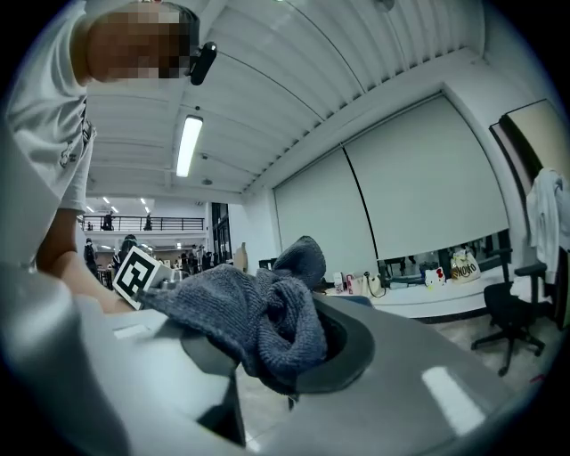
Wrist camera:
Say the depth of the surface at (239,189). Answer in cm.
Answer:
Around 346.3 cm.
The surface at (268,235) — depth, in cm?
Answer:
293.8 cm.
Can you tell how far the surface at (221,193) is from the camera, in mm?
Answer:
I'd estimate 3374 mm.
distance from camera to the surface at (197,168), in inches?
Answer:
Somewhere near 89.3 in.
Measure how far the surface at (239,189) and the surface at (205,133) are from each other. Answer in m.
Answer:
Close to 1.927 m.
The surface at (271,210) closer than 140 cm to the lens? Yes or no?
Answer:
no
